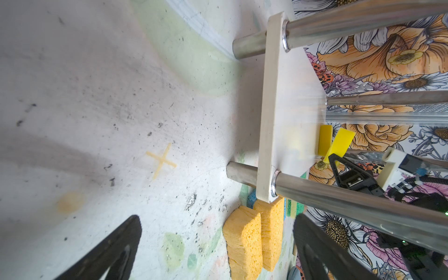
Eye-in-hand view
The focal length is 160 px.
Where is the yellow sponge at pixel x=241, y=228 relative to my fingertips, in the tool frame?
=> right by 3.2 cm, down by 10.9 cm, forward by 7.3 cm
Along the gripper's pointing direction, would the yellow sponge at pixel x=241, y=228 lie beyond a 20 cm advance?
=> nope
